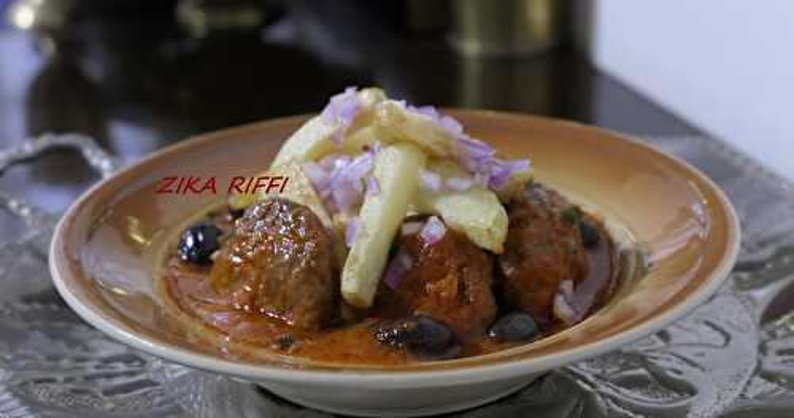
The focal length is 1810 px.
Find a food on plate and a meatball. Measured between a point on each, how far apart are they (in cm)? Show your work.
Food on plate: pixel (389, 247), depth ≈ 60.7 cm
Meatball: pixel (540, 251), depth ≈ 61.8 cm
Difference in the image plane ≈ 5.2 cm
Depth difference = 61.8 - 60.7 = 1.1 cm
Distance = sqrt(difference in the image plane^2 + depth difference^2) = sqrt(5.2^2 + 1.1^2) = 5.3 cm
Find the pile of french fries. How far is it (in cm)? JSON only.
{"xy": [396, 188], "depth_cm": 61.0}
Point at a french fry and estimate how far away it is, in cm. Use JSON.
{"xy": [380, 221], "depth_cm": 60.3}
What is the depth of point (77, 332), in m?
0.69
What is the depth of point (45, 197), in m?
0.83
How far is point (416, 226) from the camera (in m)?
0.61
